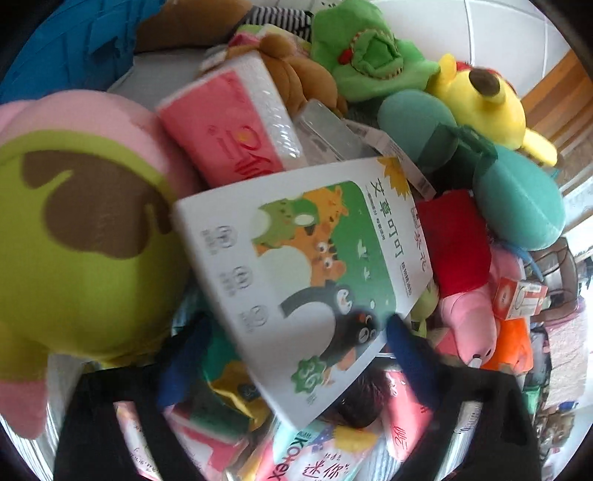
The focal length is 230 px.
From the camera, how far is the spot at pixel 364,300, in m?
0.110 m
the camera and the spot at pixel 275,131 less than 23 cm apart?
yes
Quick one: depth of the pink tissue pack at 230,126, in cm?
8.1 cm
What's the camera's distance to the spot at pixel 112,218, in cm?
5.2 cm
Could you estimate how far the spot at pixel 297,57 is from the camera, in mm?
182 mm
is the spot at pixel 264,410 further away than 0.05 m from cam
yes
